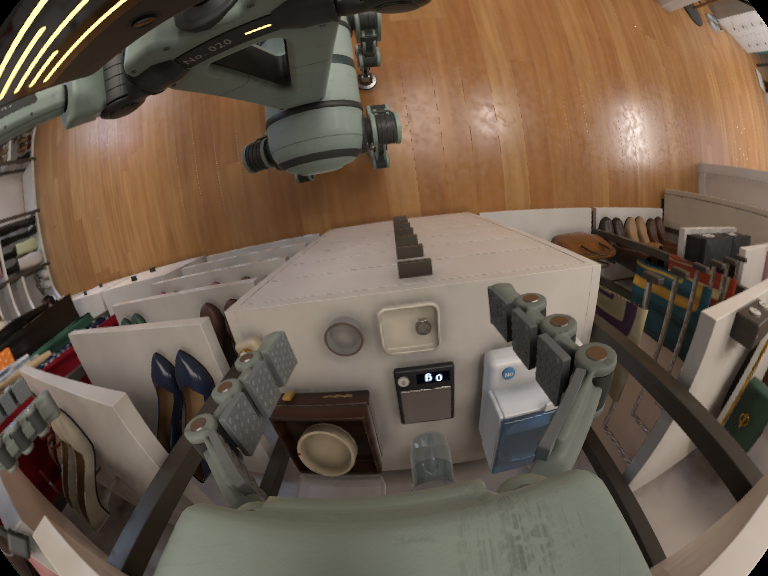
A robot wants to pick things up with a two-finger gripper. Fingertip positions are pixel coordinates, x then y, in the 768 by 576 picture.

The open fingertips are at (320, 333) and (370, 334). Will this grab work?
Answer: Yes

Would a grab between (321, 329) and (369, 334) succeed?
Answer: Yes

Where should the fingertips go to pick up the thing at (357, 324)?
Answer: [[319, 326], [370, 341]]

